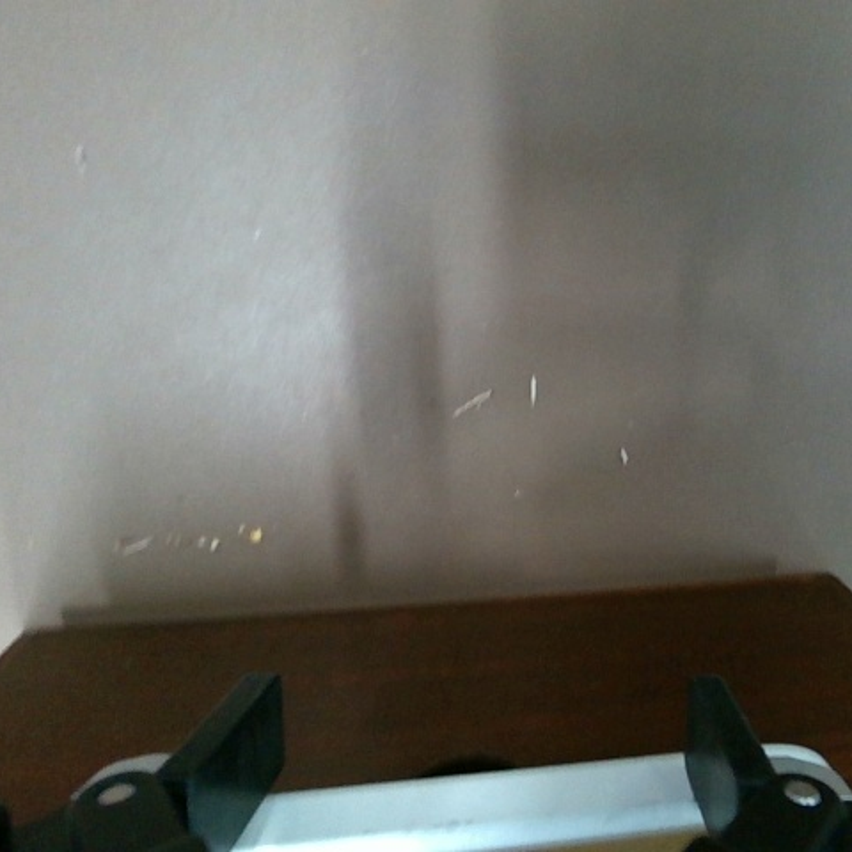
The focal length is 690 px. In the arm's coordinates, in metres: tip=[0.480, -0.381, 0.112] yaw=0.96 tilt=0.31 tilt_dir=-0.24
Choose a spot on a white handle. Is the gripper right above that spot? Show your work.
White handle: at (487, 803)
Going straight down, the gripper lands at: (467, 479)
Error right in the picture ~ -0.001 m
Error up in the picture ~ -0.008 m
Picture right, in the arm's axes = (cos(yaw), sin(yaw)) = (cos(0.96), sin(0.96)) = (0.574, 0.819)
Picture up, in the arm's axes = (-sin(yaw), cos(yaw)) = (-0.819, 0.574)
Move = error right * picture right + error up * picture up = -0.001 * (0.574, 0.819) + (-0.008) * (-0.819, 0.574) = (0.006, -0.005) m
Goal = tip + move = (0.480, -0.381) + (0.006, -0.005) = (0.486, -0.386) m
Distance to move = sqrt(0.006**2 + (-0.005)**2) = 0.008 m
Lined up (within 0.02 m)? 0.008 < 0.02, so yes
